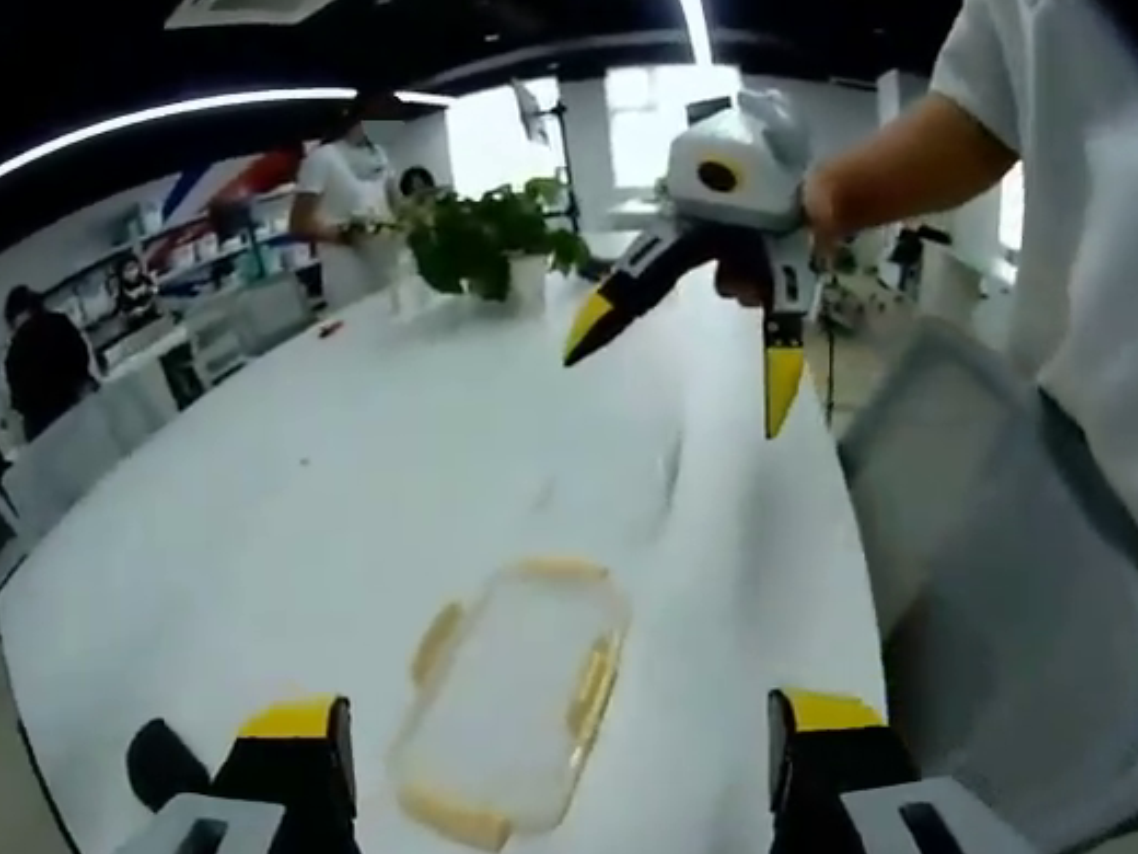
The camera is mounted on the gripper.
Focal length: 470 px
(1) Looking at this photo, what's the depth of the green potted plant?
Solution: About 77.9cm
